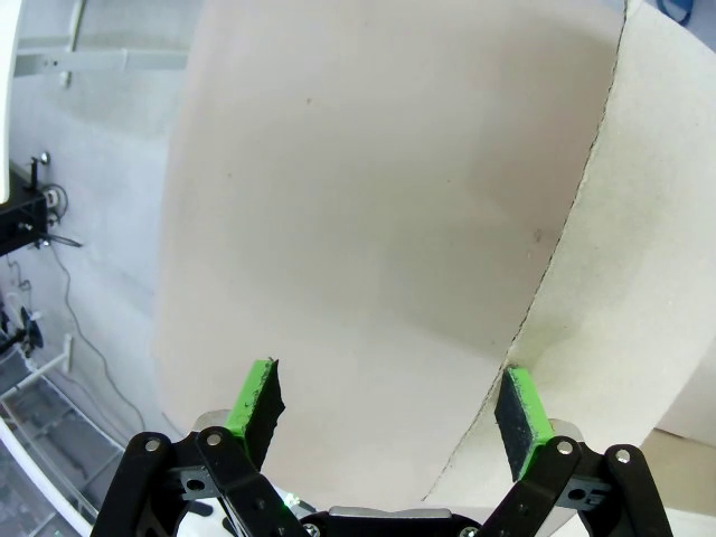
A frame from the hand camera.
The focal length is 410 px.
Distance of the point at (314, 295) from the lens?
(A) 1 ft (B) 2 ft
A
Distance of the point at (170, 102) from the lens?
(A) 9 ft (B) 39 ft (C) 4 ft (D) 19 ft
C
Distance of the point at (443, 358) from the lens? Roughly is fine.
1 ft.
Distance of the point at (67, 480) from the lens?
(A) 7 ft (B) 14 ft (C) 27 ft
A
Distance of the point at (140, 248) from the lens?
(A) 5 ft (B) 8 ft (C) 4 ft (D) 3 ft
A
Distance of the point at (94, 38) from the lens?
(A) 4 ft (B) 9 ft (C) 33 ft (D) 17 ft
A
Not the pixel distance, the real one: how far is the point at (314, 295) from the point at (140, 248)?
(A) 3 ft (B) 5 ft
B
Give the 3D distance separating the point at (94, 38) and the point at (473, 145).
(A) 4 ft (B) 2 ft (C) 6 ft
C
